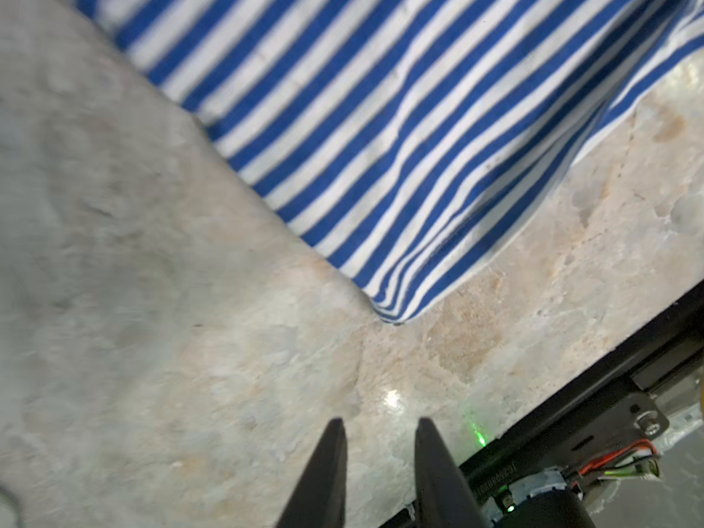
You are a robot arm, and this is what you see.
the striped cloth seen at (404, 37) lateral offset from the gripper axis - right: 8 millimeters
the striped cloth seen at (404, 37) forward separation from the gripper tips along the gripper's axis - 53 millimeters
